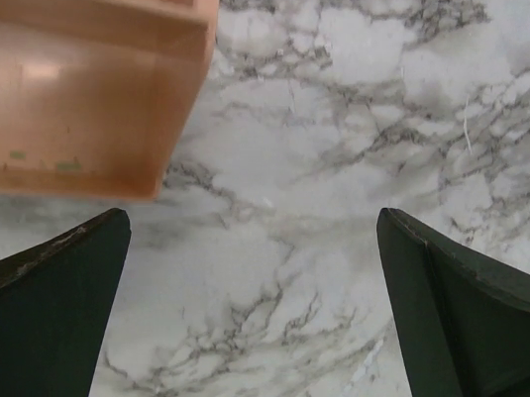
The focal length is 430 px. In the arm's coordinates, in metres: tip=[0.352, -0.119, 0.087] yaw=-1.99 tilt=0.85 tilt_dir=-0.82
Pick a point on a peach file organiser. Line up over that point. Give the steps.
Peach file organiser: pixel (31, 90)
Where the gripper would land: (201, 188)
Offset right in the picture ~ -0.072 m
Offset up in the picture ~ 0.046 m
Picture right, in the arm's axes = (cos(yaw), sin(yaw)) = (cos(-1.99), sin(-1.99)) = (-0.407, -0.913)
Picture up, in the arm's axes = (-sin(yaw), cos(yaw)) = (0.913, -0.407)
Move = offset right * picture right + offset up * picture up = -0.072 * (-0.407, -0.913) + 0.046 * (0.913, -0.407) = (0.071, 0.047) m
New position = tip + move = (0.352, -0.119) + (0.071, 0.047) = (0.423, -0.072) m
Distance to move = sqrt(0.071**2 + 0.047**2) = 0.085 m
Already lined up (within 0.02 m)? 0.085 >= 0.02, so no
